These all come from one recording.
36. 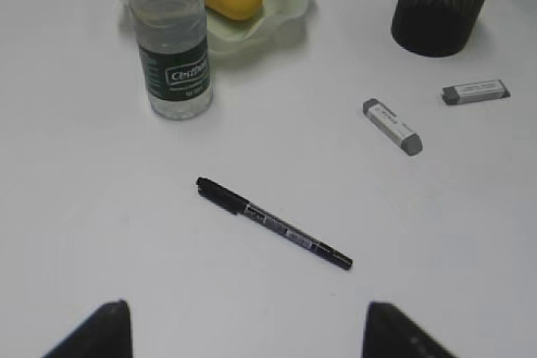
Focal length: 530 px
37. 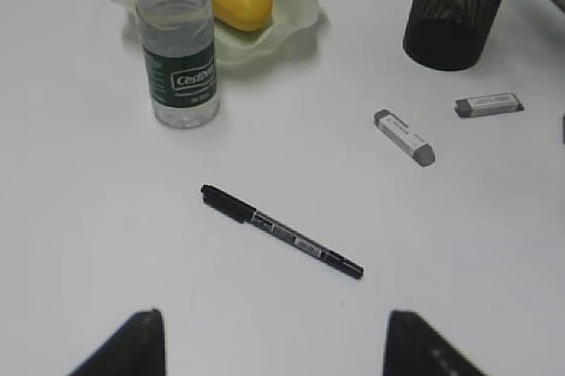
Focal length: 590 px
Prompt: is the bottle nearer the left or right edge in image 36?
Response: left

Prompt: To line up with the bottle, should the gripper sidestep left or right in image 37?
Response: left

